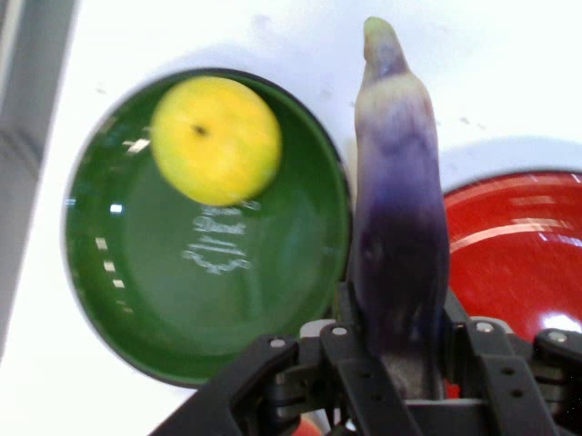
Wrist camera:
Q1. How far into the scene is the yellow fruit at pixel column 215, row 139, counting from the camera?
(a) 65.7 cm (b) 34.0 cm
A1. b

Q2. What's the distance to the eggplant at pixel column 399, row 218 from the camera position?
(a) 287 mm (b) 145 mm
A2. b

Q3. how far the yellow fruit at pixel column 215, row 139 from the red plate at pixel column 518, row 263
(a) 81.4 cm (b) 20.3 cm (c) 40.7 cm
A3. b

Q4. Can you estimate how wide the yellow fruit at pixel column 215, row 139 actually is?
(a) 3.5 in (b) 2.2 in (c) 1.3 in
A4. a

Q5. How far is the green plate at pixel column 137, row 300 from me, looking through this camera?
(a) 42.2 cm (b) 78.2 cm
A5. a

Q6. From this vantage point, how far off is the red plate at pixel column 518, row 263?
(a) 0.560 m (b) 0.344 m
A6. b

